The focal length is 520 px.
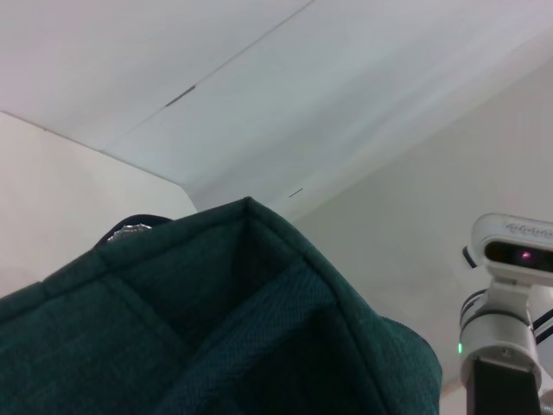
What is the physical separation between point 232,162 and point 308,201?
1.968ft

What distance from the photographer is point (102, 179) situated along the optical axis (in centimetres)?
63.5

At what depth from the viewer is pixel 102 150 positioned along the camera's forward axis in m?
0.66

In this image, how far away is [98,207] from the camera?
58.6 cm

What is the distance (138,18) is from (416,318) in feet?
4.38

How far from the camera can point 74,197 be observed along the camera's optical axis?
1.802 ft

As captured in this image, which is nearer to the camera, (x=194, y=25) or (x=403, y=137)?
(x=194, y=25)

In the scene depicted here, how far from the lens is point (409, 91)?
1017 mm

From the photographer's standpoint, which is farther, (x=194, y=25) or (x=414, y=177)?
(x=414, y=177)

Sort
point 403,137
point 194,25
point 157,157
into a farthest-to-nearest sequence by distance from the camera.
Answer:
point 403,137 → point 157,157 → point 194,25

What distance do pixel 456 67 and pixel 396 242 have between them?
657mm

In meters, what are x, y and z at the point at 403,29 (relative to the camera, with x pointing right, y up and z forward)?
(0.188, 0.256, 0.755)

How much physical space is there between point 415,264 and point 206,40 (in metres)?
1.18

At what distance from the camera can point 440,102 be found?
47.52 inches

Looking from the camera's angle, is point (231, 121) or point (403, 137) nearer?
point (231, 121)

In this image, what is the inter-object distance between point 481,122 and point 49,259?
134.2cm

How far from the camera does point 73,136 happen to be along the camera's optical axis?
0.60m

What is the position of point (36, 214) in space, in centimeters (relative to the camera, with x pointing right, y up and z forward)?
(-20.5, -0.4, 46.5)

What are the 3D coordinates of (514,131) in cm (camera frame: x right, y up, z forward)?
(68.1, 21.8, 148.6)

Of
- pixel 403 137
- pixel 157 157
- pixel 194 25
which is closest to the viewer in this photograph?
pixel 194 25

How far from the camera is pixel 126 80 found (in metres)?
0.55

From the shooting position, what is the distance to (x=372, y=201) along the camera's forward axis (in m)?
1.57

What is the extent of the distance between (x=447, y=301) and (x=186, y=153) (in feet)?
3.53
